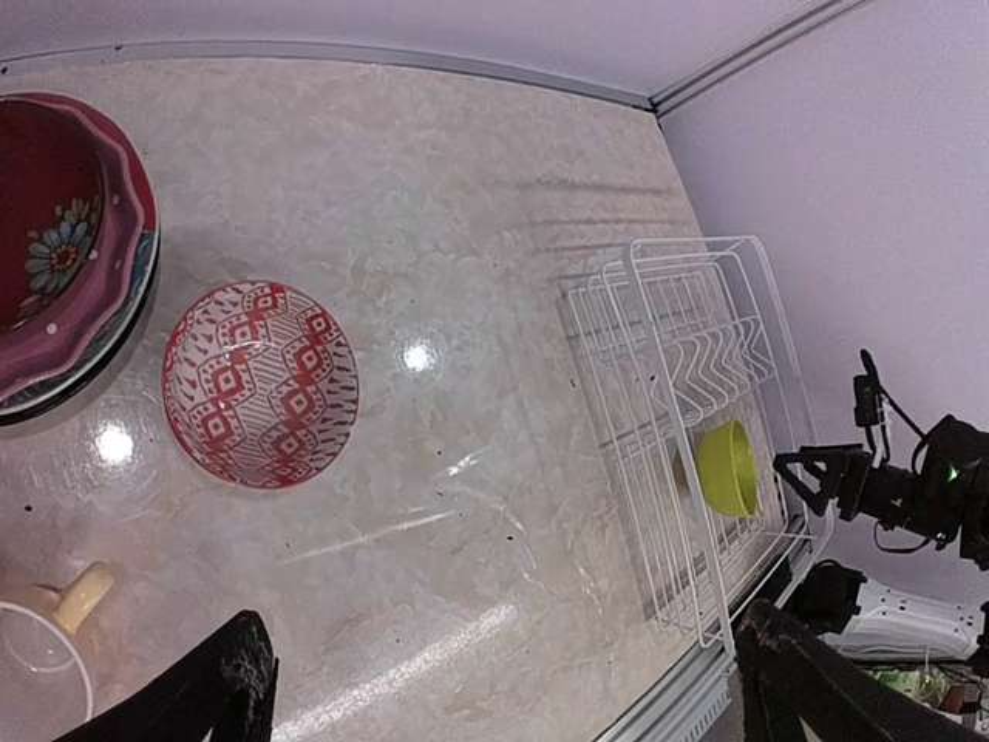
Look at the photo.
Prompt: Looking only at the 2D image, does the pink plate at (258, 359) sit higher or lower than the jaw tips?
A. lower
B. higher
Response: B

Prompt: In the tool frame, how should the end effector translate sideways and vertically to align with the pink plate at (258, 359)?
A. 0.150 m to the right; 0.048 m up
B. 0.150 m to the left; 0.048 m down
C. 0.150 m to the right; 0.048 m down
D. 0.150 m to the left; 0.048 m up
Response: B

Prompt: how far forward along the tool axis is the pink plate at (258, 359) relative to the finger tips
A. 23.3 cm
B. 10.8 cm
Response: A

